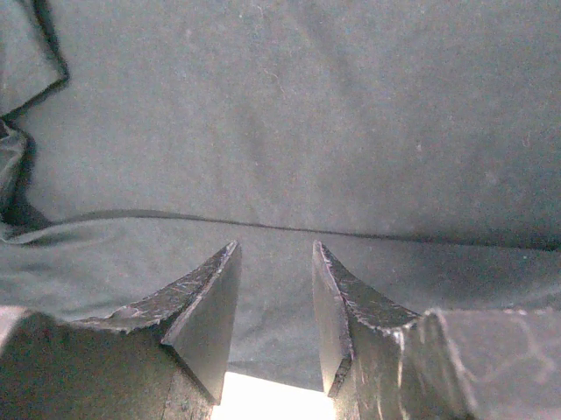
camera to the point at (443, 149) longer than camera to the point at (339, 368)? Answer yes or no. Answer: Yes.
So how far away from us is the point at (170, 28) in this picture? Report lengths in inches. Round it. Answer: Around 8 inches.
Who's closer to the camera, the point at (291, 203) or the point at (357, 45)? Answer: The point at (357, 45).
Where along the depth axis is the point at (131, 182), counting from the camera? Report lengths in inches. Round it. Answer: Around 10 inches.
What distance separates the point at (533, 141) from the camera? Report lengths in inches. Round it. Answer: Around 7 inches.
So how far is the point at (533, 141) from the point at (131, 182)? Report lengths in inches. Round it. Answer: Around 10 inches.
